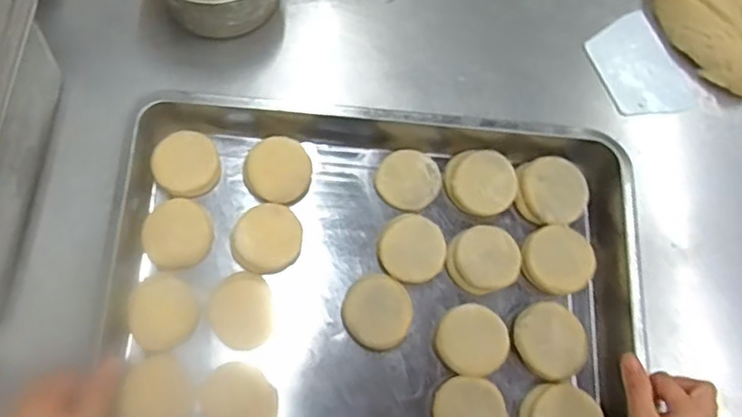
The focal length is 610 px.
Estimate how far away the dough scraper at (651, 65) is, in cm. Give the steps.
Opposite edges: (611, 22), (682, 112)
Actual span ≈ 12.6 cm
Apparent span = sqrt((682 - 611)^2 + (112 - 22)^2) = 115 px
Distance from the camera = focal length * actual span / apparent span = 610 * 12.6 / 115 = 66.8 cm
